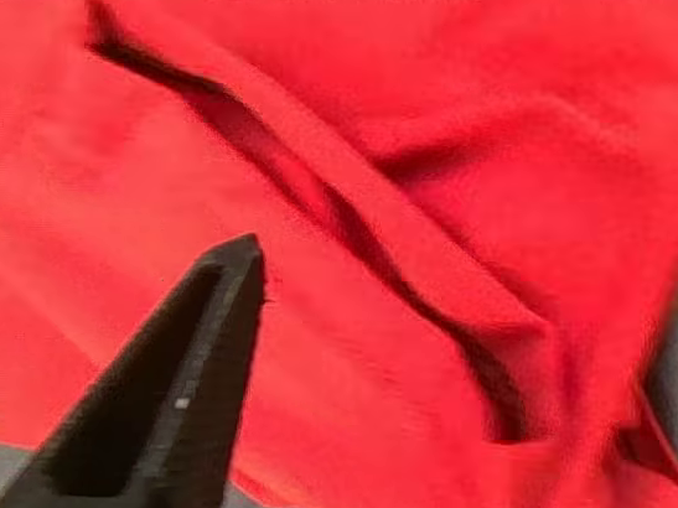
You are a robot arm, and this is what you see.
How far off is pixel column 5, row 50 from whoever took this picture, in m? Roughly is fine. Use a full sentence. The z-distance from the camera to pixel column 5, row 50 is 0.26 m.
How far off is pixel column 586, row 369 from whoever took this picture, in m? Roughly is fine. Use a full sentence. The z-distance from the camera to pixel column 586, row 369 is 0.18 m.
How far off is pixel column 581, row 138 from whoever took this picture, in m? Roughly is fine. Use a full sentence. The z-distance from the camera to pixel column 581, row 138 is 0.19 m.
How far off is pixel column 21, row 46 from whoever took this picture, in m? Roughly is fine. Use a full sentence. The z-distance from the camera to pixel column 21, row 46 is 0.26 m.
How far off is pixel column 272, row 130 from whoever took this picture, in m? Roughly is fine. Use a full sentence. The z-distance from the camera to pixel column 272, row 130 is 0.21 m.
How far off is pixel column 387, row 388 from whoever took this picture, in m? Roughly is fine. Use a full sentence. The z-distance from the camera to pixel column 387, row 388 is 0.19 m.
